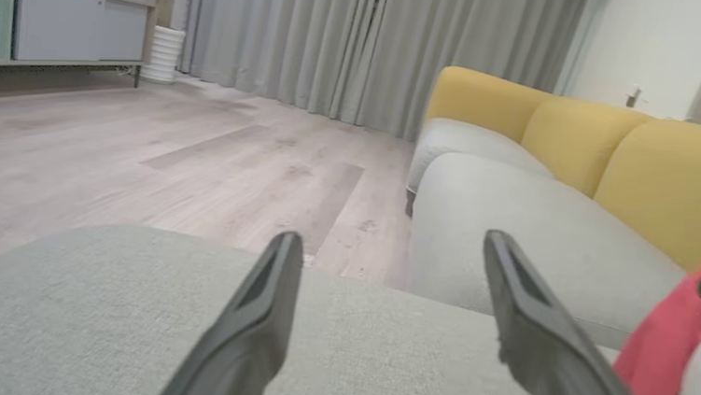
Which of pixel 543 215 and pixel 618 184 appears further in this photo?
pixel 618 184

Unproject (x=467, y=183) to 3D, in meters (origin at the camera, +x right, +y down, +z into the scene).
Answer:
(0.300, -0.035, 1.153)

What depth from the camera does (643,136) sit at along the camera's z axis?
1406 mm

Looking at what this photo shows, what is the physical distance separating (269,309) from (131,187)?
152.2cm

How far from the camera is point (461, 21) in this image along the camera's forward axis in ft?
11.38

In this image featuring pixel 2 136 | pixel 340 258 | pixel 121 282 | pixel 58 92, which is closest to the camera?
pixel 121 282

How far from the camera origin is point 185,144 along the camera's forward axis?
201.9 centimetres

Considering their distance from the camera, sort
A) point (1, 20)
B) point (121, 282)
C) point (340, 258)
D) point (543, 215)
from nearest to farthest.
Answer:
point (121, 282)
point (543, 215)
point (340, 258)
point (1, 20)

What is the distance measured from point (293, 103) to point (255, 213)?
2422mm

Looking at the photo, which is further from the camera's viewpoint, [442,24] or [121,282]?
[442,24]

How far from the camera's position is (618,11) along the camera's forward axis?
8.713 feet

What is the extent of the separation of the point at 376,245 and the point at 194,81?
8.595 ft

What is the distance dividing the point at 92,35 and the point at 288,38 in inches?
63.98

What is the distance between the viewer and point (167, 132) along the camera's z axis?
6.939 ft

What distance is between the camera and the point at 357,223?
5.446 ft

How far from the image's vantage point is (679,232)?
1.05 metres

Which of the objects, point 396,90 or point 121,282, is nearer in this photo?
point 121,282

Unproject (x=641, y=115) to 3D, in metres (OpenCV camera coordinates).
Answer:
(1.059, -0.300, 1.576)

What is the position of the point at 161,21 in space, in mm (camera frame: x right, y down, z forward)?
(-1225, -1152, 3089)

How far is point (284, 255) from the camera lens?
0.10m

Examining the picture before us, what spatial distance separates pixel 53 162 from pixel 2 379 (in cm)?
144.8

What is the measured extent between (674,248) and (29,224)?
5.087 ft

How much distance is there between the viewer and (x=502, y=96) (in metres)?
2.71
